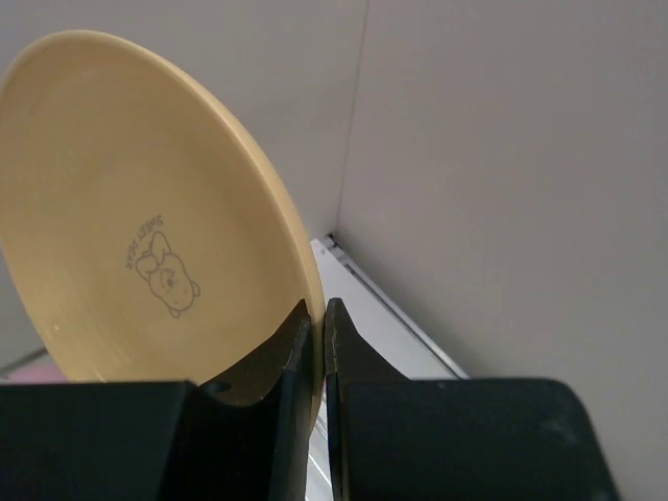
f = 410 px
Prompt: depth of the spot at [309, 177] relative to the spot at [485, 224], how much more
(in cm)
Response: approximately 11.8 centimeters

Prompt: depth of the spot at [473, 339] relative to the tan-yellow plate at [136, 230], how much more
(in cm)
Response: approximately 42.5 centimeters

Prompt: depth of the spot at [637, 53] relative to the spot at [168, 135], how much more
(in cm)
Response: approximately 15.5 centimeters

